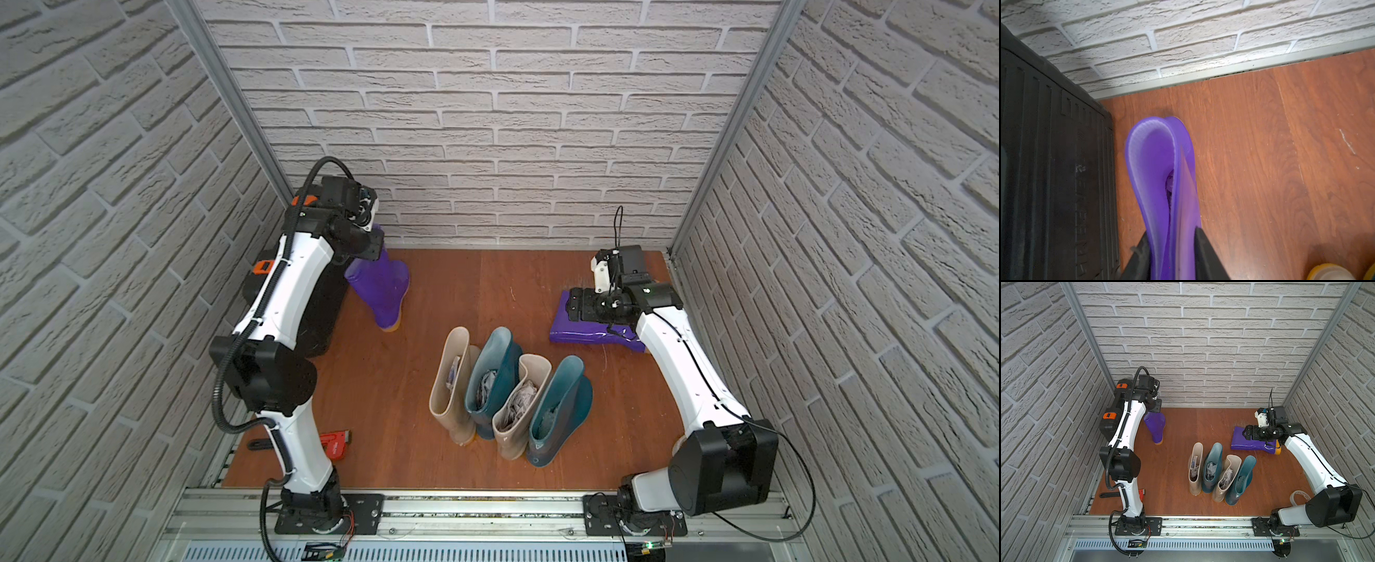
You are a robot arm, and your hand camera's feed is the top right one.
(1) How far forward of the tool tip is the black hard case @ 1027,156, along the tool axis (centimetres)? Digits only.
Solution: 8.0
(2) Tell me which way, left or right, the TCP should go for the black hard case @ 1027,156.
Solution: left
